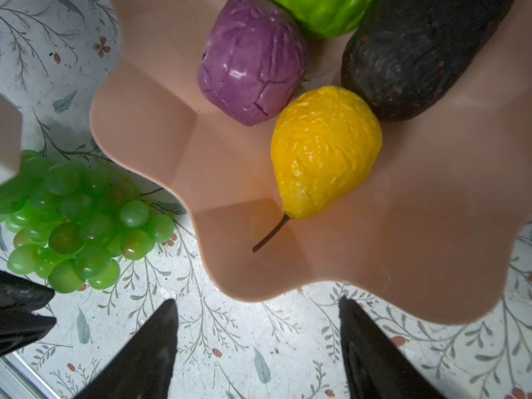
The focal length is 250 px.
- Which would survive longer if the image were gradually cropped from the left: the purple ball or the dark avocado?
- the dark avocado
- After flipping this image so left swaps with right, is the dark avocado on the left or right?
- left
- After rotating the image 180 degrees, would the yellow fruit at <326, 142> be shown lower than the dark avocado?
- no
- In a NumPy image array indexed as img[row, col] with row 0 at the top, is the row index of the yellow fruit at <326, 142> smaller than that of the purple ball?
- no
